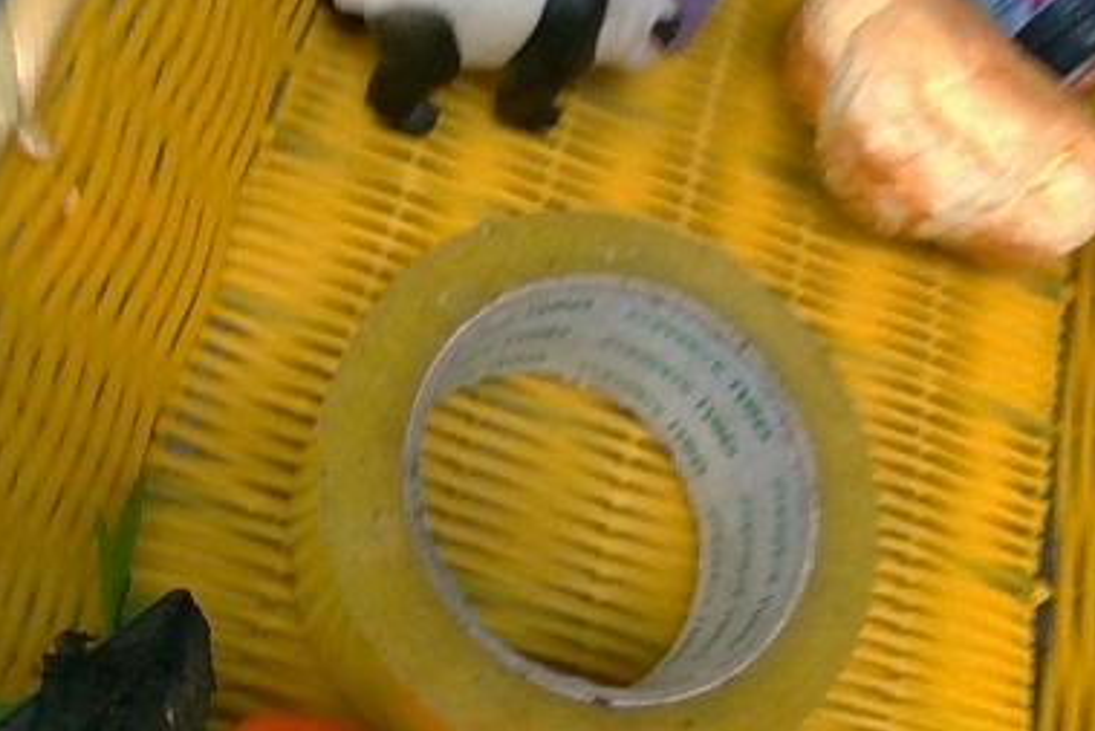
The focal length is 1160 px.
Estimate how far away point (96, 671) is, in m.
0.08
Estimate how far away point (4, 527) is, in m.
0.20
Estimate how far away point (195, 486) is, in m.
0.24
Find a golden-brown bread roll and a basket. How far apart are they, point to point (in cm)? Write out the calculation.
Golden-brown bread roll: pixel (954, 145), depth ~ 27.1 cm
Basket: pixel (163, 206), depth ~ 23.6 cm
Gap across the image ~ 17.5 cm
Depth gap = 27.1 - 23.6 = 3.5 cm
Distance = sqrt(gap across the image**2 + depth gap**2) = sqrt(17.5**2 + 3.5**2) = 17.8 cm
